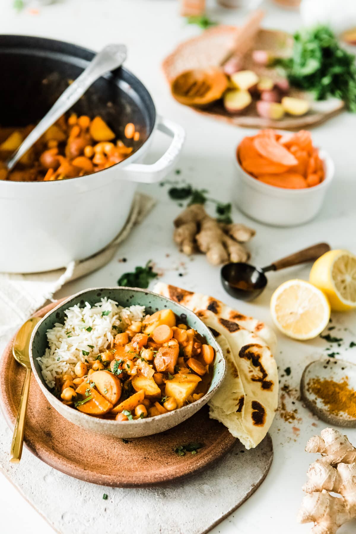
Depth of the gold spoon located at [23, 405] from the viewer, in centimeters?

68.1 centimeters

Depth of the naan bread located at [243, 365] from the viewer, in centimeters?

72.2 centimeters

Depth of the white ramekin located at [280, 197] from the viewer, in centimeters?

90.6 centimeters

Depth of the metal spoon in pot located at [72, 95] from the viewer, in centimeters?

85.2 centimeters

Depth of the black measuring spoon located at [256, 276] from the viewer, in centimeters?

84.8 centimeters

